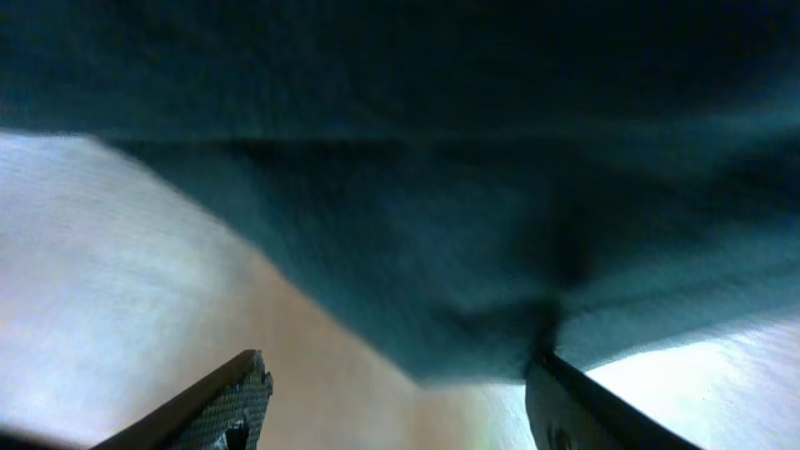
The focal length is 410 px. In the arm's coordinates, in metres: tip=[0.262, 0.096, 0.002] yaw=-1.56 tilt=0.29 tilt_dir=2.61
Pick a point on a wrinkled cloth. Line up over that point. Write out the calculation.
Wrinkled cloth: at (488, 161)
Where the gripper would land: (405, 316)
Error right in the picture ≈ 0.015 m
Error up in the picture ≈ 0.047 m
Picture right, in the arm's axes = (cos(yaw), sin(yaw)) = (cos(-1.56), sin(-1.56)) = (0.011, -1.000)
Picture up, in the arm's axes = (-sin(yaw), cos(yaw)) = (1.000, 0.011)
Move = error right × picture right + error up × picture up = 0.015 × (0.011, -1.000) + 0.047 × (1.000, 0.011) = (0.047, -0.014) m
New position = tip + move = (0.262, 0.096) + (0.047, -0.014) = (0.309, 0.082) m
Distance to move = √(0.047² + (-0.014)²) = 0.049 m
Already lined up (within 0.02 m)? 0.049 ≥ 0.02, so no
